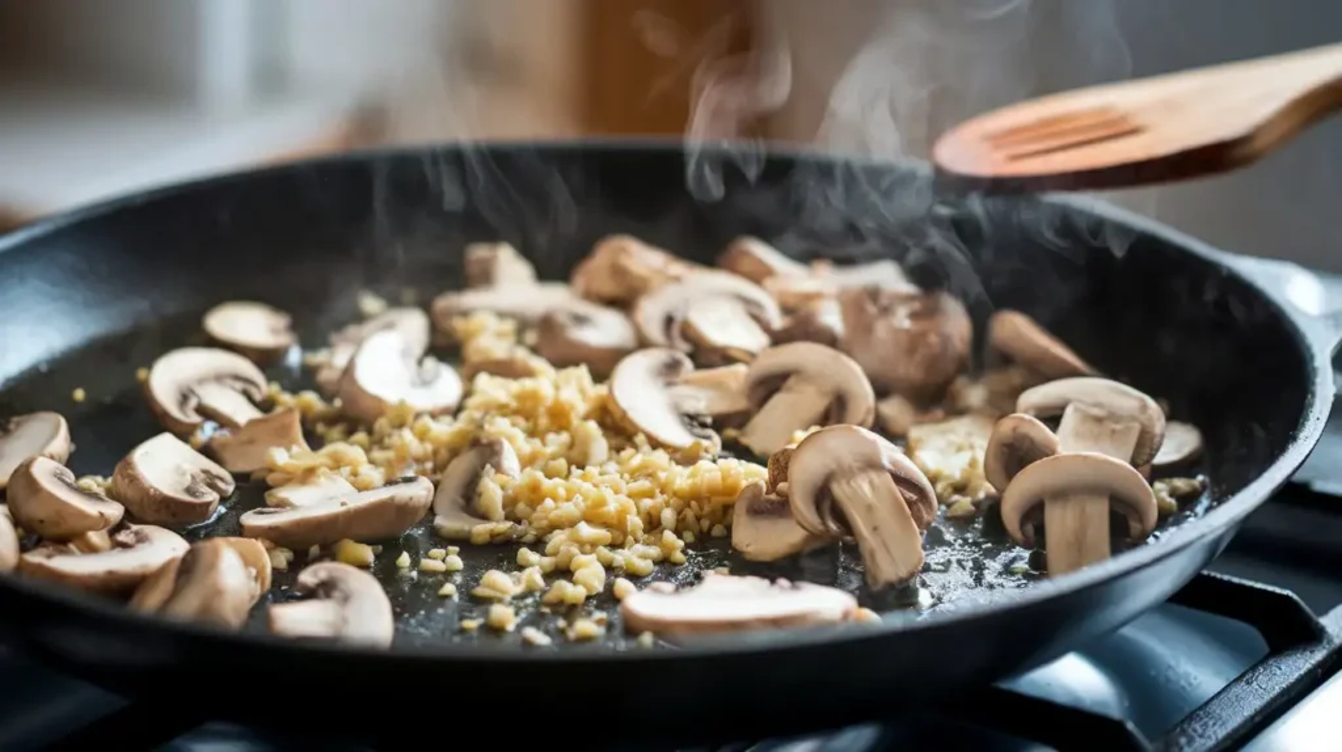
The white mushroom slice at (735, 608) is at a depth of 42 centimeters.
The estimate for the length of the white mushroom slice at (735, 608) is 4 centimeters.
